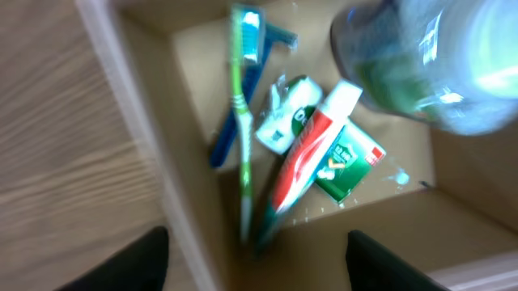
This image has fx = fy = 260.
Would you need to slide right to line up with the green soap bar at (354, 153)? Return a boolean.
true
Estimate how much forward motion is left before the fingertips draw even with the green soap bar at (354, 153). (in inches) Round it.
4in
